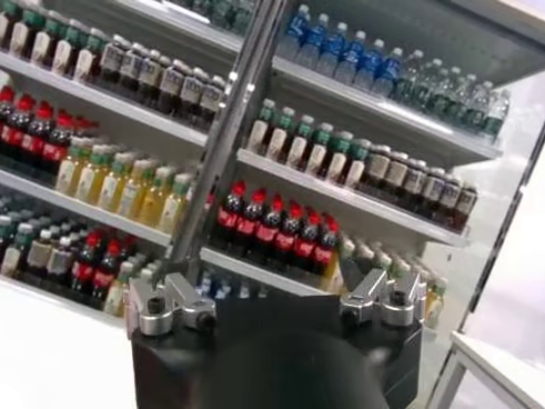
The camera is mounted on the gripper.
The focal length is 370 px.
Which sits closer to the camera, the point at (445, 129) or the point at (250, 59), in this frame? The point at (250, 59)
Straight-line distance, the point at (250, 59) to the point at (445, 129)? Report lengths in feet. 2.3 ft
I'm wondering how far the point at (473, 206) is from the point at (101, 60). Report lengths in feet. 4.5 ft
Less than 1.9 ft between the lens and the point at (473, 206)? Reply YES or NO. NO
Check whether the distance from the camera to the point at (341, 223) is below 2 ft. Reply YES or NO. NO
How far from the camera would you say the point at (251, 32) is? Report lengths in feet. 3.6 ft
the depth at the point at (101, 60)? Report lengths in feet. 4.0 ft
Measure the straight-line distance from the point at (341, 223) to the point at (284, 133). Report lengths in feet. 1.7 ft
